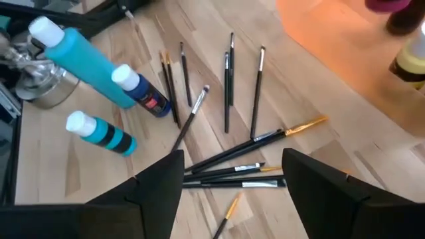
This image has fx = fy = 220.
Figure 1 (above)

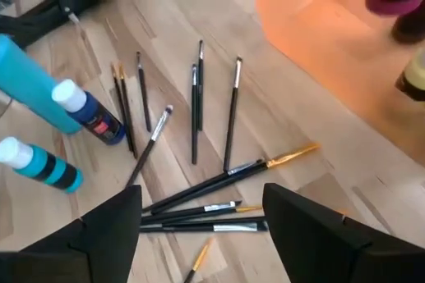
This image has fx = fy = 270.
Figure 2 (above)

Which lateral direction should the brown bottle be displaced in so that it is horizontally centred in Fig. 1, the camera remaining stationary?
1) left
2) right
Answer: 1
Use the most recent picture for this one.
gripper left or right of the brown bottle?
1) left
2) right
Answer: 1
